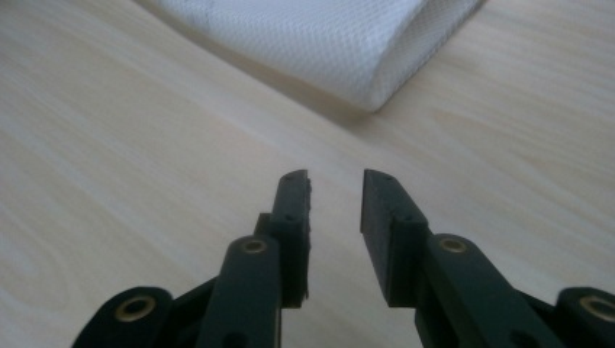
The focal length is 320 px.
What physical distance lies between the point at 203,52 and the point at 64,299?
0.543 feet

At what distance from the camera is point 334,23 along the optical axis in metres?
0.160

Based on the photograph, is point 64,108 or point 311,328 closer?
point 311,328

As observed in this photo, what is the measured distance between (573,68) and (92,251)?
0.289m

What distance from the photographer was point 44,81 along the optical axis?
221mm

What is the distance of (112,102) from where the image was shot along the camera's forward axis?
20.8 centimetres

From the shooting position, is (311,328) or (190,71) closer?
(311,328)

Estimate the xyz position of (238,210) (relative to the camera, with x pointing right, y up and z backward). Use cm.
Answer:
(-3.7, -2.0, -16.9)

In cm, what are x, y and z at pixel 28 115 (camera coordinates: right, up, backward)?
(-18.9, 4.0, -21.2)

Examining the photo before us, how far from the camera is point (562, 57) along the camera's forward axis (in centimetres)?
18.2

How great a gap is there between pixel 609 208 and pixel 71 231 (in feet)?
0.919

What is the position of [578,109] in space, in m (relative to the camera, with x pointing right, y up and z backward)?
(0.147, 0.035, -0.169)

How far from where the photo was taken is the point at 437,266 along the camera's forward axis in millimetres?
64

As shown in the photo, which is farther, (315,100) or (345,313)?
(315,100)

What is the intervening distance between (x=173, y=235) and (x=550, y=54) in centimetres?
23.8

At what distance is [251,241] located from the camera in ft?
0.235

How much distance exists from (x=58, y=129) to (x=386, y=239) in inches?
8.94

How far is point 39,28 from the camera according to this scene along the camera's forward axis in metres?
0.242

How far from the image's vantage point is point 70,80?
0.719 ft

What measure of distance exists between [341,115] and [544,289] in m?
0.129

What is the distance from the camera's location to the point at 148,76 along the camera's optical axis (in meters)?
0.211
